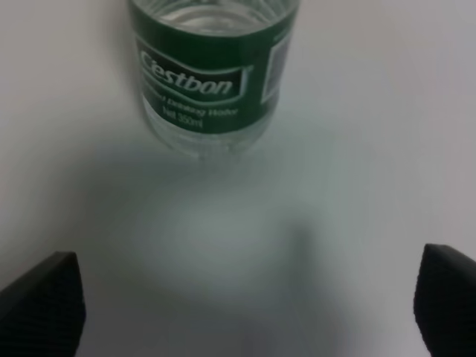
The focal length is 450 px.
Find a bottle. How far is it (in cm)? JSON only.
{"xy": [212, 55], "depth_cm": 13.9}
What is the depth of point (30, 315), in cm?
8.8
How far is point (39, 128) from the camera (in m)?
0.202
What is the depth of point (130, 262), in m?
0.175
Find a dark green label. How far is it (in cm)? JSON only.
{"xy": [210, 85], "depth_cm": 15.2}
